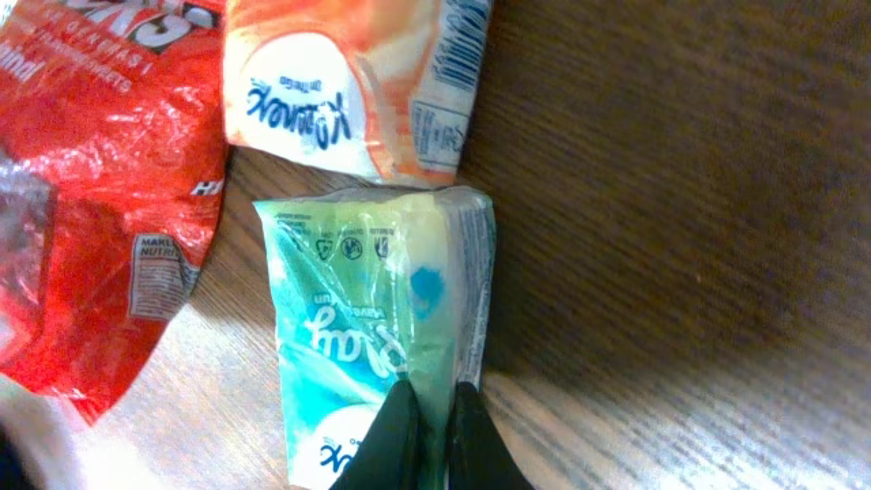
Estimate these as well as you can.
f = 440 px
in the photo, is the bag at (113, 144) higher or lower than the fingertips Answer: higher
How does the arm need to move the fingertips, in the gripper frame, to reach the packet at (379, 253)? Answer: 1.0 centimeters left, then 3.5 centimeters up, then 0.3 centimeters forward
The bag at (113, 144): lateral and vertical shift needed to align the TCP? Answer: 8.3 centimeters left, then 4.7 centimeters up
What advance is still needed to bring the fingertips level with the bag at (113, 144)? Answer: 4.2 centimeters
